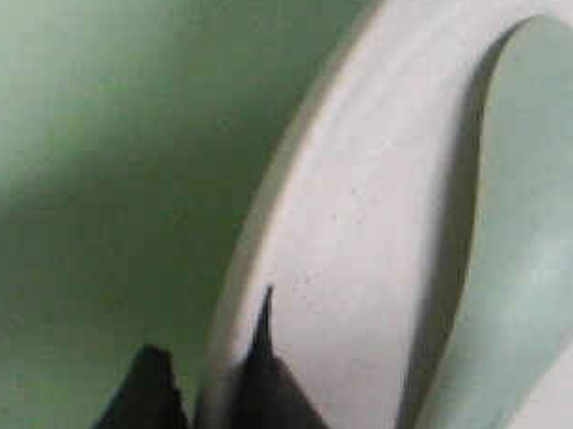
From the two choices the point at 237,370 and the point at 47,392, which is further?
the point at 47,392

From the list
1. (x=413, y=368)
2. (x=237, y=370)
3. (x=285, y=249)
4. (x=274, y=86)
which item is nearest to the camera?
(x=237, y=370)

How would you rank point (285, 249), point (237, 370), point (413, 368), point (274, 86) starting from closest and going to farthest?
point (237, 370), point (285, 249), point (413, 368), point (274, 86)

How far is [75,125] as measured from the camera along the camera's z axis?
0.553 feet

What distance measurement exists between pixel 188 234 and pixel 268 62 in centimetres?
4.2

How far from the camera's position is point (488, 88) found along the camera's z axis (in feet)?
0.571

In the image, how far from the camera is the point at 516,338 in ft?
0.591

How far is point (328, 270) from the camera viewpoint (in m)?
0.155

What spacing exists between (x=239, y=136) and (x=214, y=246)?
2.4cm

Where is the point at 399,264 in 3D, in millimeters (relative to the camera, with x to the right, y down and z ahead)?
(20, 9, 167)

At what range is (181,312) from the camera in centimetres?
18.0

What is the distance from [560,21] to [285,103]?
0.057m

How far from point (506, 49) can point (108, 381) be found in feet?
0.318

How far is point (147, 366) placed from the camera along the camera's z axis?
0.115 m

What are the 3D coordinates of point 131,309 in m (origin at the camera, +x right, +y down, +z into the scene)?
(-0.030, 0.018, 0.174)

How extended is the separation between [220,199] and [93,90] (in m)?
0.035

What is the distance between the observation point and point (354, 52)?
126mm

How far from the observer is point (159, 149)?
178 mm

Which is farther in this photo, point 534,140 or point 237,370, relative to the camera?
point 534,140

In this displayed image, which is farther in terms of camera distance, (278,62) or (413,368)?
(278,62)

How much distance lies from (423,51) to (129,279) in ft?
0.226

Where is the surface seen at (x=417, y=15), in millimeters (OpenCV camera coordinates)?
(22, -33, 155)

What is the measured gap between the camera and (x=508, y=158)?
176mm
